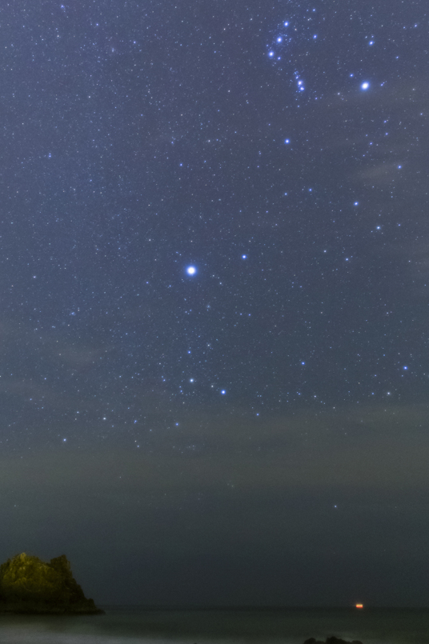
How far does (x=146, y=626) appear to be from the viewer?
7663cm

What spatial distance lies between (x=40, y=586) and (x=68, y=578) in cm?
638

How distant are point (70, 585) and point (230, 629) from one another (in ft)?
67.6

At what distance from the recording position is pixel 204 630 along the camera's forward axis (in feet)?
237

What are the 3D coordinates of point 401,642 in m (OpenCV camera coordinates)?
(17.20, 29.61, 55.14)

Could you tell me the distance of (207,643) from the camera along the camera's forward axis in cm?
5110

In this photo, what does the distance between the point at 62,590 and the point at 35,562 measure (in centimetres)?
454

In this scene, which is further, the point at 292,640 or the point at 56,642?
the point at 292,640

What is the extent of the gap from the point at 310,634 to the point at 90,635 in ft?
80.7

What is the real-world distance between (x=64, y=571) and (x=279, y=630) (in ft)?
87.9

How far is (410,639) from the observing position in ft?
189

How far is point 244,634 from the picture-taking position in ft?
206

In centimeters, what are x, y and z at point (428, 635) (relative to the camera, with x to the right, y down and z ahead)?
(2308, 3398, 6464)

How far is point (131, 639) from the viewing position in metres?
54.2

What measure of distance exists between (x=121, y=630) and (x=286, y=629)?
67.8 ft

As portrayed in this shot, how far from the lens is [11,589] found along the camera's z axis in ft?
222

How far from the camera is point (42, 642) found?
1729 inches

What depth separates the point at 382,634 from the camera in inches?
2556

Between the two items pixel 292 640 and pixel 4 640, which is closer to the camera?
pixel 4 640

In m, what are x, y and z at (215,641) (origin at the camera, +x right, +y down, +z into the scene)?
(0.05, 29.27, 54.02)
